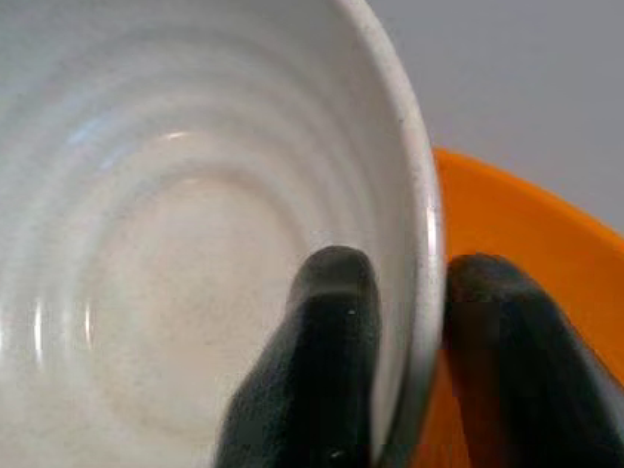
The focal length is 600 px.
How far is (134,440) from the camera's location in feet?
0.504

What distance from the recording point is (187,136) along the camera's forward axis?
6.18 inches

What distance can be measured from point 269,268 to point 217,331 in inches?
0.80

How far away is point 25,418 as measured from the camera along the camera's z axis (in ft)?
0.528

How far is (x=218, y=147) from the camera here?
15.4 centimetres

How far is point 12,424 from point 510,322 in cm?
13.9

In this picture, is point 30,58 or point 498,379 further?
point 30,58

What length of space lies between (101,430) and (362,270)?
103mm

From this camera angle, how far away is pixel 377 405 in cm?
8.1

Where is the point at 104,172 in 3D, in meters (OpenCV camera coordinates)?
(-0.055, -0.016, 0.164)

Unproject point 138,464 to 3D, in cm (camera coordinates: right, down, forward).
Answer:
(-4.2, 5.6, 15.1)

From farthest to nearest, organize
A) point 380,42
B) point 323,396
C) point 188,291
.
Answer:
point 188,291
point 380,42
point 323,396

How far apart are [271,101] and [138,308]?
0.213 ft

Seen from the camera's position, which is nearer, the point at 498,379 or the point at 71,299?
the point at 498,379

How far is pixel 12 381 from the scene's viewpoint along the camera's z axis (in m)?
0.164

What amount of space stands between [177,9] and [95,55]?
2.7 cm

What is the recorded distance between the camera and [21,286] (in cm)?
16.9

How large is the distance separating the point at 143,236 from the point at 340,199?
61 millimetres

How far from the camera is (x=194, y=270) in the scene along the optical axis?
155 mm

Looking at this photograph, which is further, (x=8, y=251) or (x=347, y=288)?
(x=8, y=251)

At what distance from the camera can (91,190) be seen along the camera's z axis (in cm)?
16.6

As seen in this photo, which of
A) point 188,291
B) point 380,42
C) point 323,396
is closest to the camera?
point 323,396

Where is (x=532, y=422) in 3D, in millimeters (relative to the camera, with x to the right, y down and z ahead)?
(24, 20, 63)
